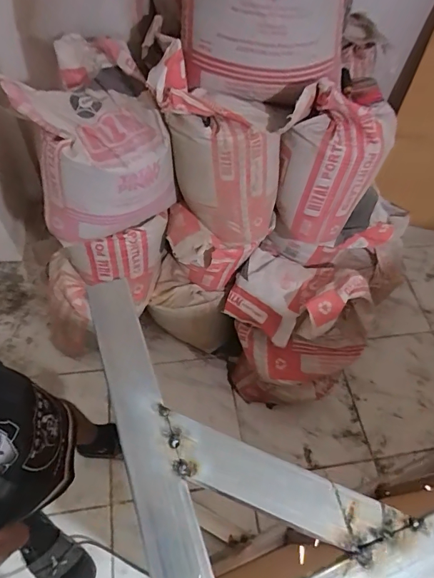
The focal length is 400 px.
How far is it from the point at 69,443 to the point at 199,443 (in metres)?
0.428

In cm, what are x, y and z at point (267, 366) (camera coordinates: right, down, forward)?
(14.0, 21.6, 112.4)

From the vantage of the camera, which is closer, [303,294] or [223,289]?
[303,294]

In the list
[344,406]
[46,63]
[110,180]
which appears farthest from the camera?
[344,406]

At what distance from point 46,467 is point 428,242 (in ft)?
5.260

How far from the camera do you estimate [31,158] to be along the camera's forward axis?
1.424 m

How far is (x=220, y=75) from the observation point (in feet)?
2.639

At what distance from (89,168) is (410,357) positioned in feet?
4.005

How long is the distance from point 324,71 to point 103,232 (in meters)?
0.568

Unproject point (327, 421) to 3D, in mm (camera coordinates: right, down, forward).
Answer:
(355, 426, 1297)

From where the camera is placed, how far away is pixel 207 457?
38.8 centimetres

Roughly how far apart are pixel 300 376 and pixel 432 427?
51.5 centimetres

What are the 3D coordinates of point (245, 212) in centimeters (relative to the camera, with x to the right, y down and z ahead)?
(6.4, -17.5, 91.9)

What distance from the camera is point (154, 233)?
1.048 meters

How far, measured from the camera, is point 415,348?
4.688ft

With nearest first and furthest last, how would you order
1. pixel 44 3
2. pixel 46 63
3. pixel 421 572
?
1. pixel 421 572
2. pixel 44 3
3. pixel 46 63

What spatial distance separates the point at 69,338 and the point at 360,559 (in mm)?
999

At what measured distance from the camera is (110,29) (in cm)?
83.7

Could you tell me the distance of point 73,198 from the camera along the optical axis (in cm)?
83.4

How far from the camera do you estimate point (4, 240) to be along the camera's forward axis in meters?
1.247

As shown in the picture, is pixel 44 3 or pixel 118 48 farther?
pixel 44 3

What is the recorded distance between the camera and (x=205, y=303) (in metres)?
1.157

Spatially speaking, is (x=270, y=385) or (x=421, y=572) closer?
(x=421, y=572)
